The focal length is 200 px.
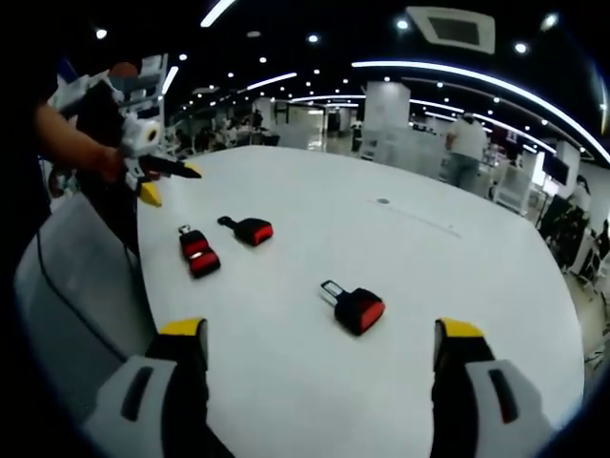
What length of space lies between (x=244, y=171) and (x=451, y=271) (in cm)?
86.8

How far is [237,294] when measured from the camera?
0.259m

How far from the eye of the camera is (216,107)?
4741 millimetres

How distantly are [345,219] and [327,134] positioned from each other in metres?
6.043

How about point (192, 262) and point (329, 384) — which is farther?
point (192, 262)

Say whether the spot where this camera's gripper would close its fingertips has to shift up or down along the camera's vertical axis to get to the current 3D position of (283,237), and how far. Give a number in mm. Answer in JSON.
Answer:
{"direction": "up", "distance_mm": 55}

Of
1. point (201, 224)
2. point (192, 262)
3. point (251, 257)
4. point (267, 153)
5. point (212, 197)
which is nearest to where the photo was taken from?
point (192, 262)

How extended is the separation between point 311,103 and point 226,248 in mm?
6473

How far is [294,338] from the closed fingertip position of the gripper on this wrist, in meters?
0.102

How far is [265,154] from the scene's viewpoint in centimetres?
129.5

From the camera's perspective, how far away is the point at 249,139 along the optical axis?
535.1 cm

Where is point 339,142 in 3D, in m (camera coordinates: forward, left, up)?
(5.488, -0.826, 2.689)

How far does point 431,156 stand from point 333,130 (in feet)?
17.516

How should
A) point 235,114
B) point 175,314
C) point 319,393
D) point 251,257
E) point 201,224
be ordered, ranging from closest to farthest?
point 319,393
point 175,314
point 251,257
point 201,224
point 235,114

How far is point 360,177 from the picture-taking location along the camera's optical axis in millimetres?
795

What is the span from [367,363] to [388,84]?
20.259 feet

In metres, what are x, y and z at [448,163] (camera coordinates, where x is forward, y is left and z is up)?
(2.038, -1.756, 0.900)

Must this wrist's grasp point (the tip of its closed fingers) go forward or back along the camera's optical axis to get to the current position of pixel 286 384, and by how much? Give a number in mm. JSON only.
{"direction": "forward", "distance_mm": 31}

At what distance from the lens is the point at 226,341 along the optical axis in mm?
194

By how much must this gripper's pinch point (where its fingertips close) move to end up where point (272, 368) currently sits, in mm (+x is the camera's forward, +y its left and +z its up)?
(46, 45, -78)

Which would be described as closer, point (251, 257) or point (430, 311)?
point (430, 311)

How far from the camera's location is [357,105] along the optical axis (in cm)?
498.8

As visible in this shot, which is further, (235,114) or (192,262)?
(235,114)

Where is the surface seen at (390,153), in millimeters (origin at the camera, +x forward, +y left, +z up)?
(1230, -539, 553)

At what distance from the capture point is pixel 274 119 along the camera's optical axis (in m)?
5.583

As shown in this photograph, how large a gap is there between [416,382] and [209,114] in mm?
6716

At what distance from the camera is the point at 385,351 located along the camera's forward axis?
188 millimetres
